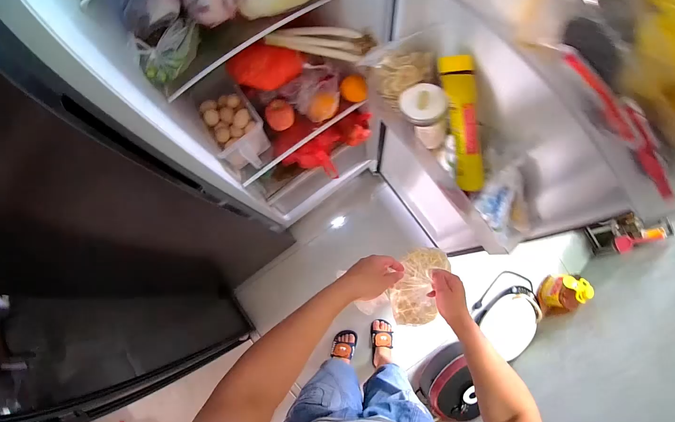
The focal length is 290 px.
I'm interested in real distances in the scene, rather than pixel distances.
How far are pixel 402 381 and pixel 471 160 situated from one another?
63.3cm

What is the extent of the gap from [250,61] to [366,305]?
68.1cm

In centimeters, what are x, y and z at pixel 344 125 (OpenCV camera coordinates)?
(1.9, -27.2, 90.9)

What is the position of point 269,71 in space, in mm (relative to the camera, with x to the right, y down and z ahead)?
(-182, -355, 675)

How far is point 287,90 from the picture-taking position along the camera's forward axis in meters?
0.763

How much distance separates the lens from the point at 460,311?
0.448 meters

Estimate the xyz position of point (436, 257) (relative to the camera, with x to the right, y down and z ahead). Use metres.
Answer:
(0.222, 0.109, 0.631)

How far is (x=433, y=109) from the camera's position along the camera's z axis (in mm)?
450

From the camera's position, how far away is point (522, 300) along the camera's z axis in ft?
3.652

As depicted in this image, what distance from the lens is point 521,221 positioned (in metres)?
0.428

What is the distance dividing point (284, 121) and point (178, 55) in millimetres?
368

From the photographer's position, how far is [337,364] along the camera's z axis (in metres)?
0.801

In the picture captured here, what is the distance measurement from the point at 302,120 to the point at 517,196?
67.4 cm

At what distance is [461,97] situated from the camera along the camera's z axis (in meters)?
0.398

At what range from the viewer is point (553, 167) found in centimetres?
35.2

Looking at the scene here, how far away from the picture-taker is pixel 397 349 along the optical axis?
7.002 feet
